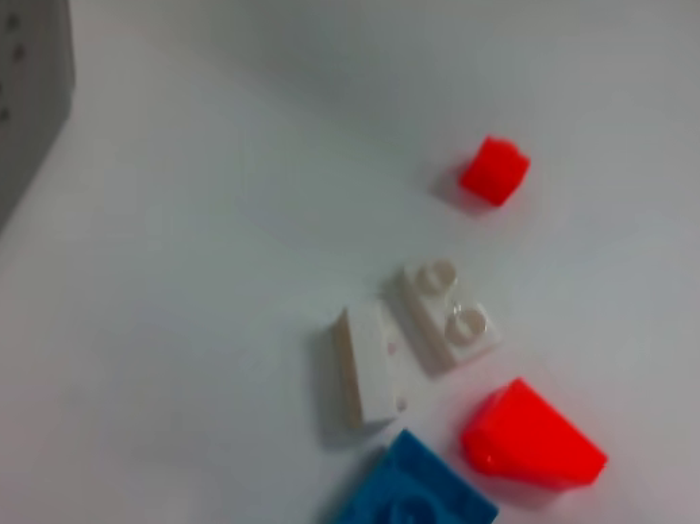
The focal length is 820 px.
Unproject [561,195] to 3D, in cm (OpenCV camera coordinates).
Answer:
(6.5, -2.1, 26.1)

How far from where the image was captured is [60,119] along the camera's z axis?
0.727 feet

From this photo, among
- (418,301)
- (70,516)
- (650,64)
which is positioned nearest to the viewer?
(70,516)

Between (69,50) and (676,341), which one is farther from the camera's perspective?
(676,341)

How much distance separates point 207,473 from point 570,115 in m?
0.161

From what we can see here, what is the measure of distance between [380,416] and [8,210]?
4.36 inches

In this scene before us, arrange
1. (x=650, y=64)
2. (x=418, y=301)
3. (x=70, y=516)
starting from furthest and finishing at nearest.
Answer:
(x=650, y=64)
(x=418, y=301)
(x=70, y=516)

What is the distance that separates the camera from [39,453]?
0.200 meters

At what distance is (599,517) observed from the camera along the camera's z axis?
22.6 centimetres

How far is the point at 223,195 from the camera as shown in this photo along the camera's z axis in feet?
0.774

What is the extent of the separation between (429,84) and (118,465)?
0.489ft

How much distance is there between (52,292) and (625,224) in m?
0.171

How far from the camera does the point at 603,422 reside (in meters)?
0.236

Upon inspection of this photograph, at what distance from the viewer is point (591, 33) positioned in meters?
0.286

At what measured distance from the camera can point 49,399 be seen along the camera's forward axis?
0.673 feet

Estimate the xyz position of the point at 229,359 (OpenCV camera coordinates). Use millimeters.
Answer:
(-32, 26, 219)

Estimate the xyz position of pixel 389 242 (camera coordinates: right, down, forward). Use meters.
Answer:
(0.012, -0.006, 0.242)

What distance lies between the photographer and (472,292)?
242 millimetres

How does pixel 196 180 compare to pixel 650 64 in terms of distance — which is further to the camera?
pixel 650 64

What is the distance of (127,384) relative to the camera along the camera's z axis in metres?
0.211

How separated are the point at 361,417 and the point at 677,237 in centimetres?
12.0

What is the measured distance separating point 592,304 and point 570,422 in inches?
1.45

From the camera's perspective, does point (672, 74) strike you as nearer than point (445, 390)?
No
